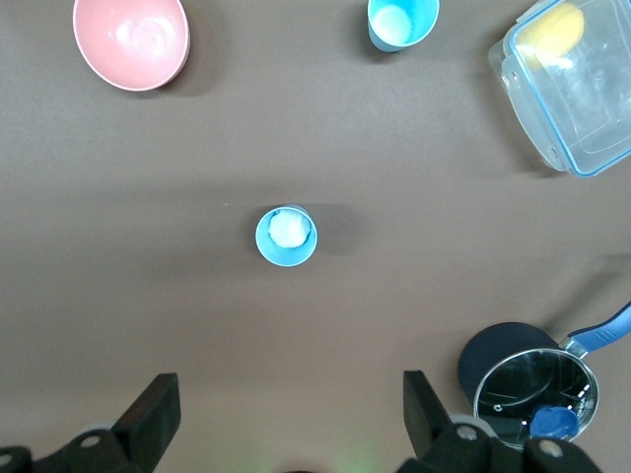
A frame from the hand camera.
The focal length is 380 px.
Input: What is the Euclidean distance between point (582, 127) and point (520, 262)? (in inches) Just the number.
Output: 7.9
Input: i need the depth for point (520, 262)
(in inches) Just the number.
Output: 22.3
Input: Camera-to-point (526, 139) range? (in inches) Just the number.
Output: 20.6
Input: I'd like the distance from the camera to point (254, 425). (in inches) Just the number.
Output: 25.7
